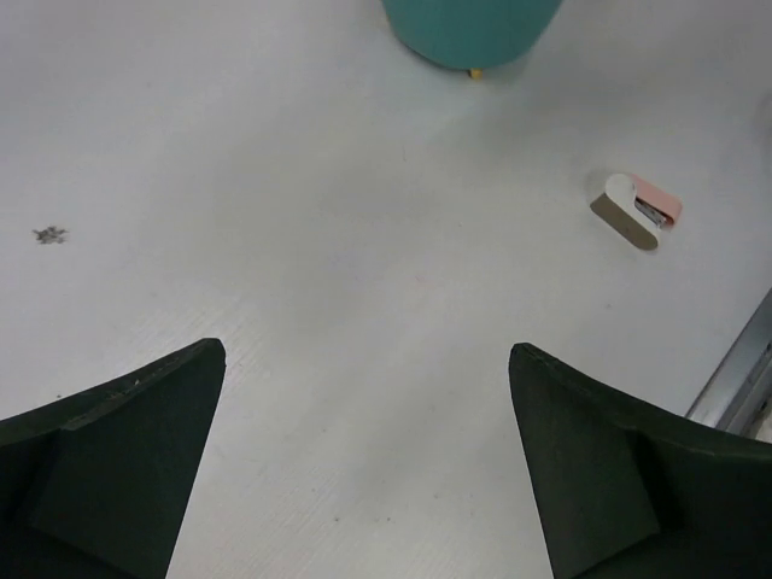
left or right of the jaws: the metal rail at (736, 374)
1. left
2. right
2. right
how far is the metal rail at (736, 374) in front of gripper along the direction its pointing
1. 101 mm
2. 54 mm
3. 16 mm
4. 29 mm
1. 101 mm
